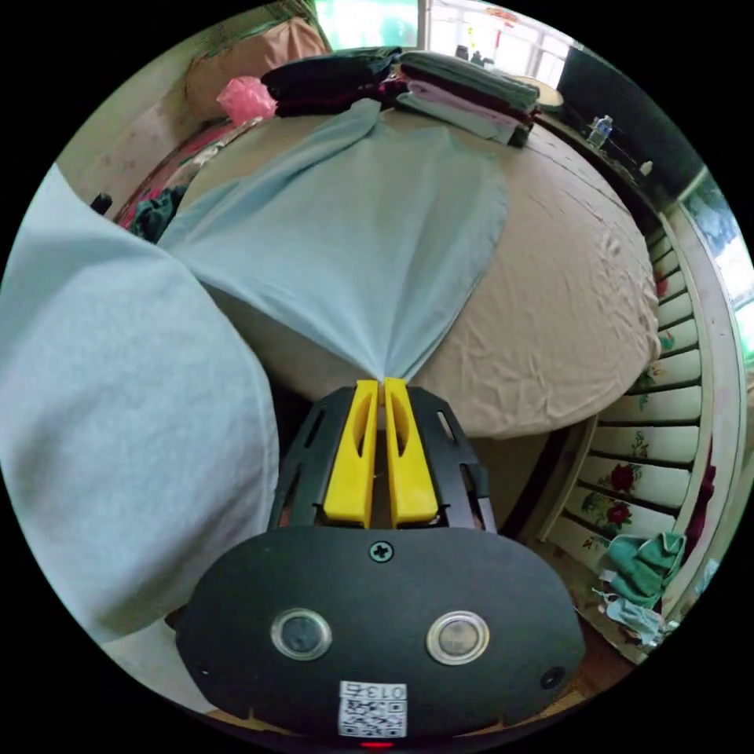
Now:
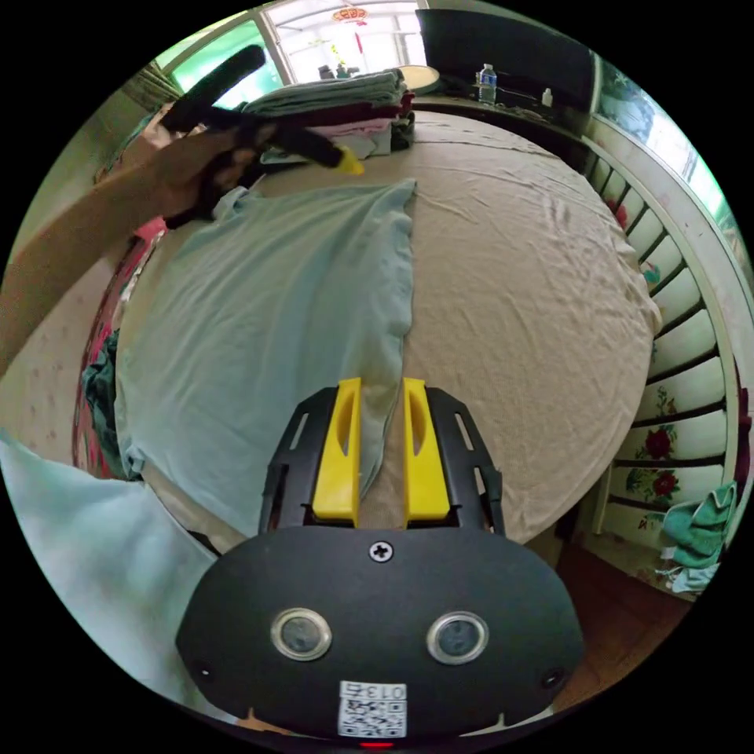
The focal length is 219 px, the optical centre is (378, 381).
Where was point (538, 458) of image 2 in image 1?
[559, 368]
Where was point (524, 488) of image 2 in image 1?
[547, 384]
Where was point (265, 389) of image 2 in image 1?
[380, 240]
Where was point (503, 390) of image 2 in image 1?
[547, 314]
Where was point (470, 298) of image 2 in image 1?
[539, 256]
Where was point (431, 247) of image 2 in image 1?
[521, 216]
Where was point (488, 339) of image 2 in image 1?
[544, 282]
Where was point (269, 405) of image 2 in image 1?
[382, 251]
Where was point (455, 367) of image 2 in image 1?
[521, 285]
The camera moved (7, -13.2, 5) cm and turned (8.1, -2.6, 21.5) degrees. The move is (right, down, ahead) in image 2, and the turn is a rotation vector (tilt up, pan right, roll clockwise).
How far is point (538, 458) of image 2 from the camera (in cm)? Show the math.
In image 1: (559, 368)
Lens distortion: too large to triangulate
Depth by eye ≈ 15.2 cm
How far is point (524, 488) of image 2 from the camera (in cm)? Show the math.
In image 1: (547, 384)
Lens distortion: too large to triangulate
Depth by eye ≈ 14.8 cm
